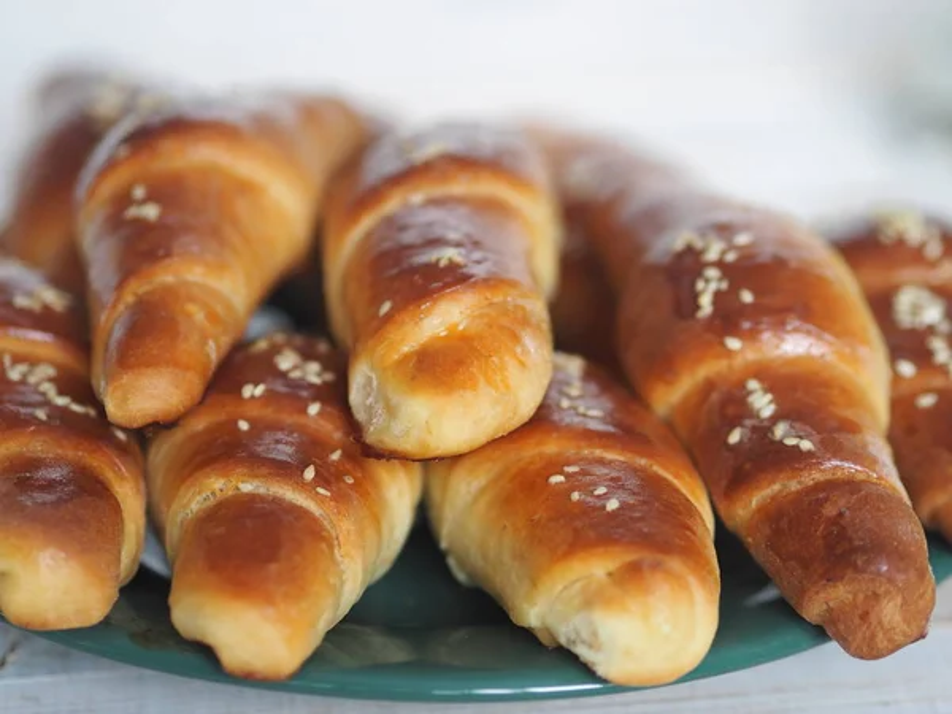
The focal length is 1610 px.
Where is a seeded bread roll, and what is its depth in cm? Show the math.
Position in the image: (763, 386)
Edge pixels: (621, 148), (911, 638)
Size in the image = √((911 − 621)² + (638 − 148)²) = 569 px
Physical size ≈ 10.5 cm
Depth = focal length × physical size / size in the image = 1610 × 10.5 / 569 = 29.7 cm
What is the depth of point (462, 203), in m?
0.32
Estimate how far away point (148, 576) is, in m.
0.28
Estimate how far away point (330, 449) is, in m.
0.28
